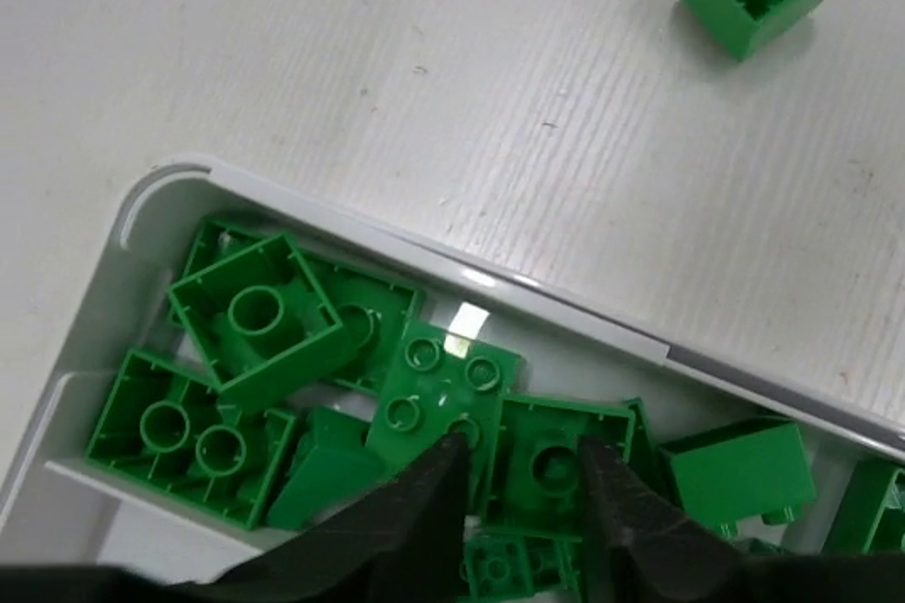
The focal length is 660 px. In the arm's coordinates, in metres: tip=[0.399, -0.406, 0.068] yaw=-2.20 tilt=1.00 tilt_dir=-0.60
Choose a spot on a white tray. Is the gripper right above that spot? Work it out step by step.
White tray: pixel (70, 510)
Going straight down, the gripper lands at: (525, 447)
Offset right in the image ≈ -0.123 m
Offset up in the image ≈ -0.016 m
Image right, in the arm's axes = (cos(yaw), sin(yaw)) = (cos(-2.20), sin(-2.20)) = (-0.589, -0.808)
Image up, in the arm's axes = (-sin(yaw), cos(yaw)) = (0.808, -0.589)
Move = offset right × image right + offset up × image up = -0.123 × (-0.589, -0.808) + (-0.016) × (0.808, -0.589) = (0.060, 0.109) m
New position = tip + move = (0.399, -0.406) + (0.060, 0.109) = (0.459, -0.297) m
Distance to move = √(0.060² + 0.109²) = 0.124 m
Lined up (within 0.02 m)? 0.124 ≥ 0.02, so no
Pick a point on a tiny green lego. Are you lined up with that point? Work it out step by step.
Tiny green lego: pixel (895, 509)
Going straight down, the gripper lands at: (525, 447)
Offset right in the image ≈ 0.095 m
Offset up in the image ≈ -0.017 m
Image right, in the arm's axes = (cos(yaw), sin(yaw)) = (cos(-2.20), sin(-2.20)) = (-0.589, -0.808)
Image up, in the arm's axes = (-sin(yaw), cos(yaw)) = (0.808, -0.589)
Move = offset right × image right + offset up × image up = 0.095 × (-0.589, -0.808) + (-0.017) × (0.808, -0.589) = (-0.070, -0.067) m
New position = tip + move = (0.399, -0.406) + (-0.070, -0.067) = (0.329, -0.473) m
Distance to move = √((-0.070)² + (-0.067)²) = 0.097 m
Lined up (within 0.02 m)? 0.097 ≥ 0.02, so no
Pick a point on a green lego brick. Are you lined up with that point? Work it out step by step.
Green lego brick: pixel (166, 433)
Going straight down, the gripper lands at: (525, 447)
Offset right in the image ≈ -0.095 m
Offset up in the image ≈ 0.004 m
Image right, in the arm's axes = (cos(yaw), sin(yaw)) = (cos(-2.20), sin(-2.20)) = (-0.589, -0.808)
Image up, in the arm's axes = (-sin(yaw), cos(yaw)) = (0.808, -0.589)
Move = offset right × image right + offset up × image up = -0.095 × (-0.589, -0.808) + 0.004 × (0.808, -0.589) = (0.059, 0.074) m
New position = tip + move = (0.399, -0.406) + (0.059, 0.074) = (0.458, -0.332) m
Distance to move = √(0.059² + 0.074²) = 0.095 m
Lined up (within 0.02 m)? 0.095 ≥ 0.02, so no
